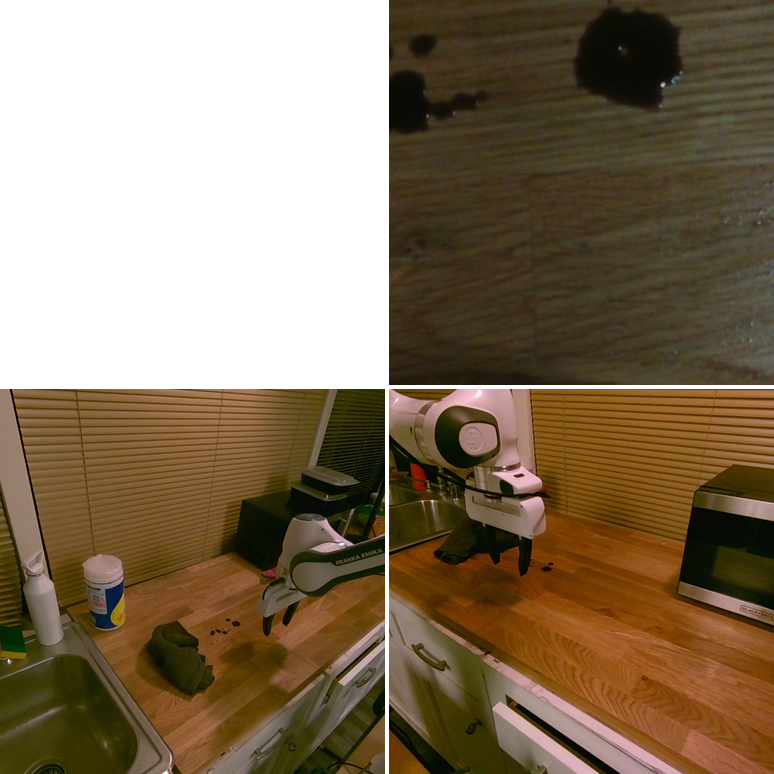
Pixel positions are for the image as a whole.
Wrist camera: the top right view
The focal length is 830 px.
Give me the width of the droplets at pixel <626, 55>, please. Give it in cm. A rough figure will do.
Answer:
3 cm
